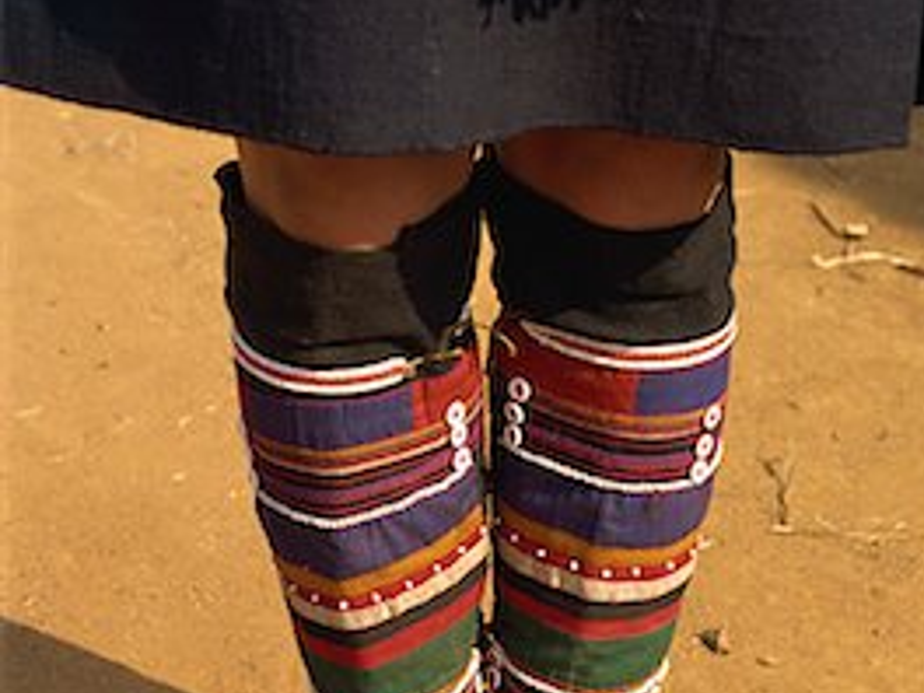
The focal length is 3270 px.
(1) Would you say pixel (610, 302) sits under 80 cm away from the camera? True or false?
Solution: False.
